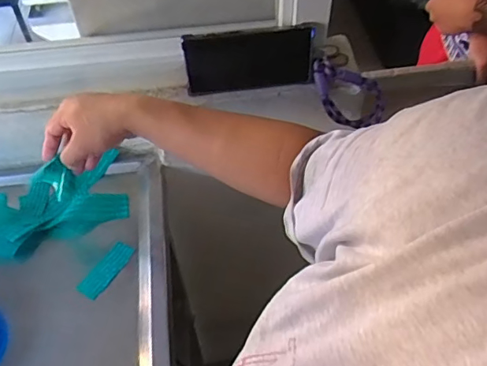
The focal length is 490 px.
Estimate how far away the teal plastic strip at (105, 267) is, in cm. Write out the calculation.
Edges: (129, 245), (84, 295)
Real size ≈ 8.8 cm
Apparent size = sqrt((129 - 84)^2 + (295 - 245)^2) = 67 px
Distance = focal length * real size / apparent size = 490 * 8.8 / 67 = 64.4 cm
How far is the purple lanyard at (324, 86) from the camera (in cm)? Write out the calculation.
Edges: (313, 76), (384, 109)
Real size ≈ 10.8 cm
Apparent size = sqrt((384 - 313)^2 + (109 - 76)^2) = 78 px
Distance = focal length * real size / apparent size = 490 * 10.8 / 78 = 67.8 cm
